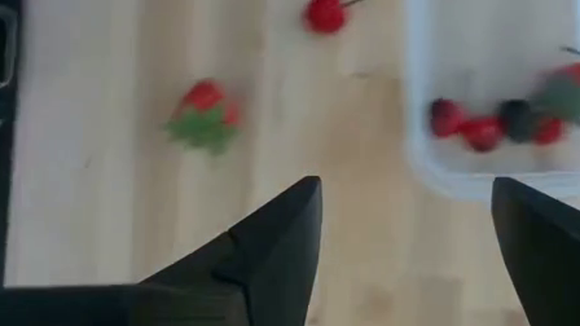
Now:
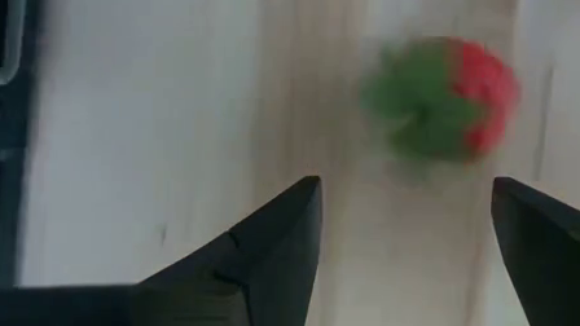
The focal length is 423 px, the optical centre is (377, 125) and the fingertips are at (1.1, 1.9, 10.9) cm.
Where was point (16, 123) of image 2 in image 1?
[9, 106]
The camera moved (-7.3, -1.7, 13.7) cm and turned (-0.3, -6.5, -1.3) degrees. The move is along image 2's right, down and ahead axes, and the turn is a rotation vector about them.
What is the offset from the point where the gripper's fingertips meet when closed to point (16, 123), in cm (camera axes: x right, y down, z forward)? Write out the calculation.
In image 1: (9, 106)
Lens distortion: small
Corrected for the turn = (9, 106) rotated by (0.3, 6.5, 1.3) degrees = (86, 98)
Disparity in x = 86 - 16 = 70 px
Pixels from centre = 86 - 377 = -291 px
Depth = (focal length * move right - pixels from centre * move ahead) / disparity = (423 * (-7.3) - (-291) * 13.7) / 70 = (-3087.9 - (-3986.7)) / 70 = 898.8 / 70 = 12.8 cm
Right of the camera ~ -11.1 cm
Down from the camera ~ -0.1 cm
Offset = (right, down, depth) - fingertips = (-11.1, -0.1, 12.8) - (1.1, 1.9, 10.9) = (-12.2, -2.0, 1.9) cm
Is that point where the fingertips would close? no
